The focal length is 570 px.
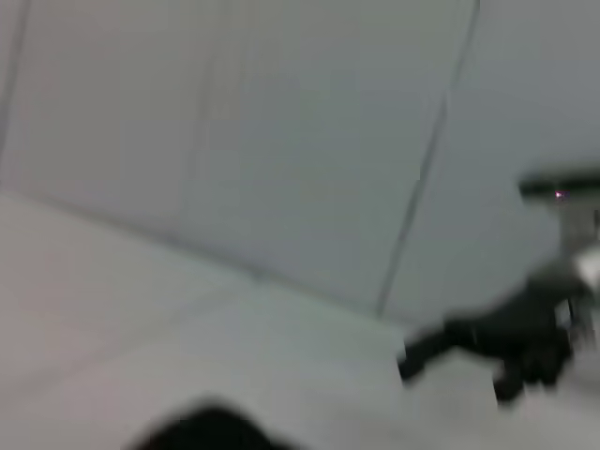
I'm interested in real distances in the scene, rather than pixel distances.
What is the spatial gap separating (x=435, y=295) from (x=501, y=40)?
38.1 centimetres

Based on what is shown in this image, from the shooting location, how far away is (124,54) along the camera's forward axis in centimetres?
99.9

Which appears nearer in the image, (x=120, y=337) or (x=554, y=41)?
(x=120, y=337)

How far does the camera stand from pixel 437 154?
2.796ft

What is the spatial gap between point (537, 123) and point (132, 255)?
641 millimetres

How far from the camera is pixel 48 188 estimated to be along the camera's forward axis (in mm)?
1076

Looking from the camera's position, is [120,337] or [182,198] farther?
[182,198]

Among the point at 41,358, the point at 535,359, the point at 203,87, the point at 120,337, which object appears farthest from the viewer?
the point at 203,87

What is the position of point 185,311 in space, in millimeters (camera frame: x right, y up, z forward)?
(-143, -109, 752)

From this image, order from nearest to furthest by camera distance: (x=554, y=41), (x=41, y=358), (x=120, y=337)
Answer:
(x=41, y=358) < (x=120, y=337) < (x=554, y=41)

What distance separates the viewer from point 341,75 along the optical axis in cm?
88.6

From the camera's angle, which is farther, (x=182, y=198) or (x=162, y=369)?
(x=182, y=198)

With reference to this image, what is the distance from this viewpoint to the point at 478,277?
85.3cm

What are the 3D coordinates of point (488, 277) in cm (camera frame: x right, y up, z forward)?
(28.8, -7.3, 84.9)

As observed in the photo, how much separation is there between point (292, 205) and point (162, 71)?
0.323 meters

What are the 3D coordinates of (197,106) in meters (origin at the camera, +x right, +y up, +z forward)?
(-0.163, 0.207, 0.966)

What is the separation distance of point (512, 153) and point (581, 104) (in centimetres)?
10.7

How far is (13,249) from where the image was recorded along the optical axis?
2.674ft

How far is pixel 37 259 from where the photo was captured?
0.805 metres

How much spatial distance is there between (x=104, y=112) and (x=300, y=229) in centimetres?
41.5

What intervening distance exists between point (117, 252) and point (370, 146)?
0.434 meters

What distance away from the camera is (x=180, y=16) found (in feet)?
3.149

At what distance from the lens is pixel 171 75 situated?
975 mm
